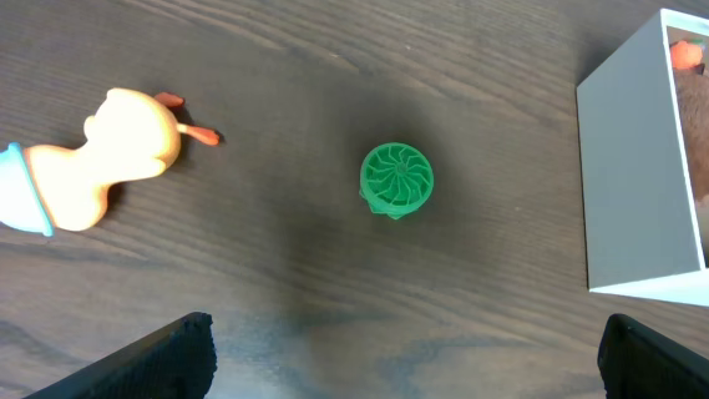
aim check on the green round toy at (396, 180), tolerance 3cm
No.
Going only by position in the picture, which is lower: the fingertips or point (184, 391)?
Point (184, 391).
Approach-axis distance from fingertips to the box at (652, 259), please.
13.8cm.
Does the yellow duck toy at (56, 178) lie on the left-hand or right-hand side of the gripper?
Left.
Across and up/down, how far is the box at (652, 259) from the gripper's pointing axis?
Right 15.8cm and down 7.7cm.
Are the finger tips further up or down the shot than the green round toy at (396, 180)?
Down.
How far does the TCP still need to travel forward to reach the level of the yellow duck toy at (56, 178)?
13.4cm.
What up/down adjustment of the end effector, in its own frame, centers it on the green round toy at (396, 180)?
Down 4.3cm.
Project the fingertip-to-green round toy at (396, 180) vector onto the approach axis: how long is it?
18.4cm.
